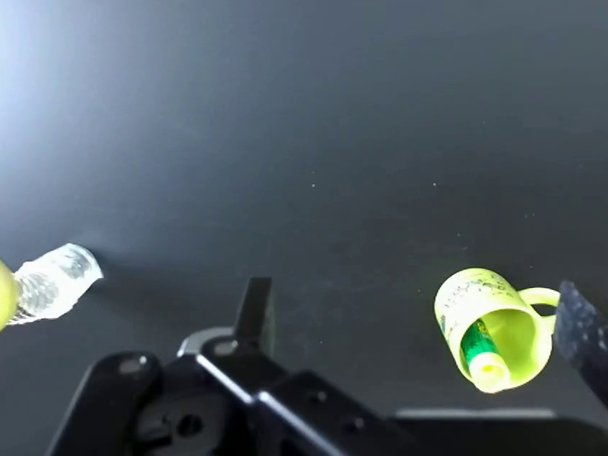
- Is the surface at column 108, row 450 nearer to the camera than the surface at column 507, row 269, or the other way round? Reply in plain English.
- Out of the surface at column 507, row 269 and the surface at column 108, row 450, closest to the camera is the surface at column 108, row 450.
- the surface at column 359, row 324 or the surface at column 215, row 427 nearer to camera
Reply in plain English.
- Comparing how far the surface at column 359, row 324 and the surface at column 215, row 427 are from the camera, the nearer is the surface at column 215, row 427.
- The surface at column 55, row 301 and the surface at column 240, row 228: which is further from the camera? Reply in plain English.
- From the camera's viewpoint, the farther of the surface at column 55, row 301 and the surface at column 240, row 228 is the surface at column 240, row 228.
